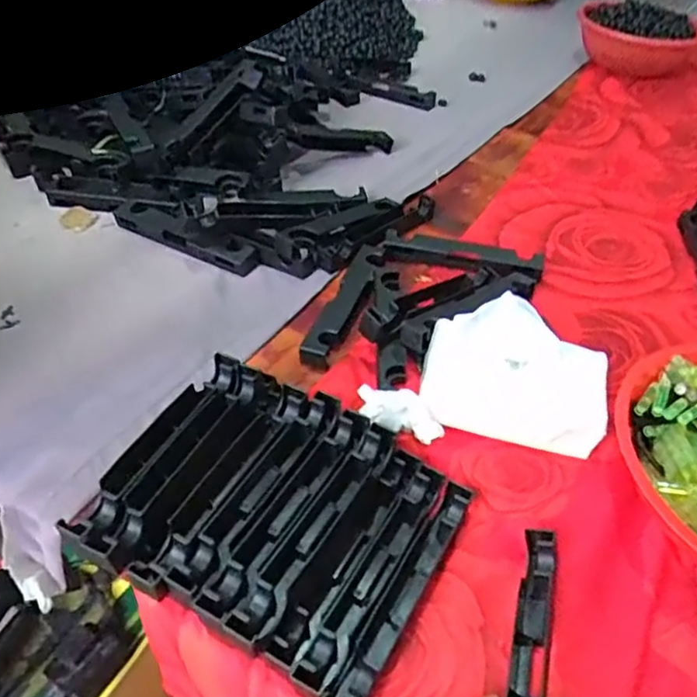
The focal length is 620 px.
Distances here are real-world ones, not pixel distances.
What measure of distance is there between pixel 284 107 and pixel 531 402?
587 millimetres

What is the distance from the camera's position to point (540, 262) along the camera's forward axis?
0.738 meters

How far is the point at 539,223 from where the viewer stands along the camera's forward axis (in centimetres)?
83.6

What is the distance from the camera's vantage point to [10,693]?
2.747 feet

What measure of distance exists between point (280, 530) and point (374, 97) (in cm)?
88.5

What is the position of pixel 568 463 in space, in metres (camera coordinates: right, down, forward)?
(0.200, 0.105, 0.553)

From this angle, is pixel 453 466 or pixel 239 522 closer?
pixel 239 522

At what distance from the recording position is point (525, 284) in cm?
71.7

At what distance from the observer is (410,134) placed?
104.6cm

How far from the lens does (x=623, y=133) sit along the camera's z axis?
102.7 cm

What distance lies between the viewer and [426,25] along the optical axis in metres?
1.481

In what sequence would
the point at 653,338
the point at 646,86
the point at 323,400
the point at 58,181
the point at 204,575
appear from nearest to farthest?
the point at 204,575 → the point at 323,400 → the point at 653,338 → the point at 58,181 → the point at 646,86

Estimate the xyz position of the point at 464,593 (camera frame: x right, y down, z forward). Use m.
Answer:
(0.089, 0.188, 0.466)

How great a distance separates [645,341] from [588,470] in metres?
0.223

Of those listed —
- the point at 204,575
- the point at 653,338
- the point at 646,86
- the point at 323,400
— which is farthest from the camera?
the point at 646,86

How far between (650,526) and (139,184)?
733mm

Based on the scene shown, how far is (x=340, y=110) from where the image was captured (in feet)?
3.554

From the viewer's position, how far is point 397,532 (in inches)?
19.82

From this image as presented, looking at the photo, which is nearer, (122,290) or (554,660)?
(554,660)

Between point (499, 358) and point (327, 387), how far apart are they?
0.176 metres

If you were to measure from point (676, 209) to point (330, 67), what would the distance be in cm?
65.8

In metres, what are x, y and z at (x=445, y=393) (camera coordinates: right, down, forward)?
(0.090, 0.042, 0.563)

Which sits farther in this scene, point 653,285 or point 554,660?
point 653,285
